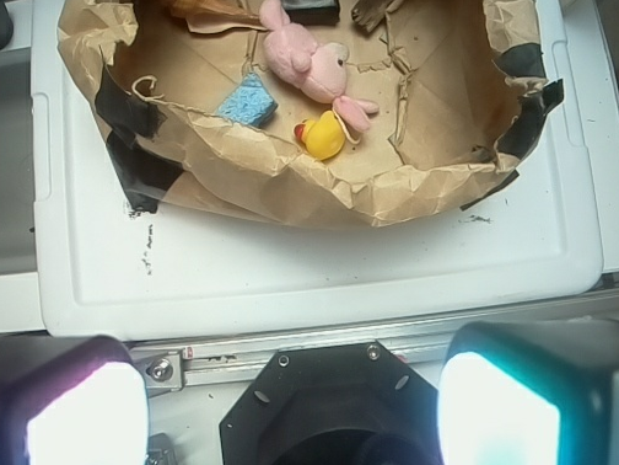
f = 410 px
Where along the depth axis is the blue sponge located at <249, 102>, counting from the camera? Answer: The estimated depth of the blue sponge located at <249, 102> from the camera is 27.1 cm.
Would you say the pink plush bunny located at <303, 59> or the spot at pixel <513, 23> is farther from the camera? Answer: Between the spot at pixel <513, 23> and the pink plush bunny located at <303, 59>, the one that lies farther from the camera is the pink plush bunny located at <303, 59>.
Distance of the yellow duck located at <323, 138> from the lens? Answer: Looking through the camera, the yellow duck located at <323, 138> is about 28.1 cm away.
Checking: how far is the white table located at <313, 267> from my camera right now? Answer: As far as I can tell, the white table located at <313, 267> is 29.2 cm from the camera.
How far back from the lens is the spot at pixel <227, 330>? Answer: Looking through the camera, the spot at pixel <227, 330> is about 28.6 cm away.
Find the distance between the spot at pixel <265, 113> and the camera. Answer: The range from the camera to the spot at pixel <265, 113> is 27.9 cm.
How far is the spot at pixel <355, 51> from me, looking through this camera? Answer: In camera coordinates, the spot at pixel <355, 51> has a depth of 30.3 cm.
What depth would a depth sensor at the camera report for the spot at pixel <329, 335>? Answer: From where the picture was taken, the spot at pixel <329, 335> is about 28.9 cm away.
